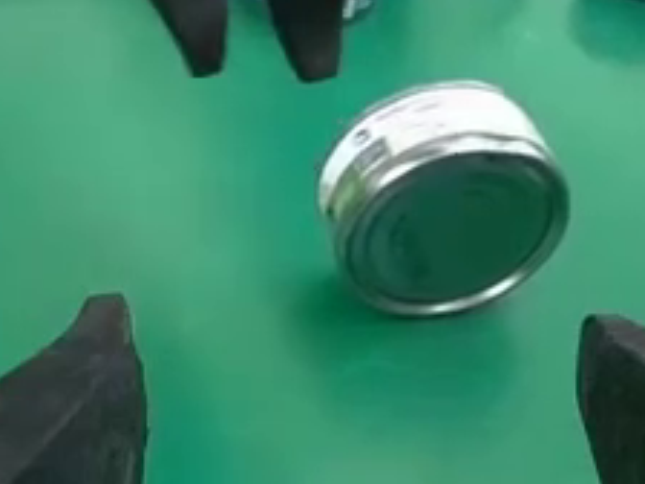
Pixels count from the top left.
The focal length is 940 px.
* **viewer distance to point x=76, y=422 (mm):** 80
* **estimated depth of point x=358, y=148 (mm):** 311
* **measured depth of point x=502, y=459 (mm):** 310
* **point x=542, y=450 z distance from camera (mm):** 314
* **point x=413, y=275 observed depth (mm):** 333
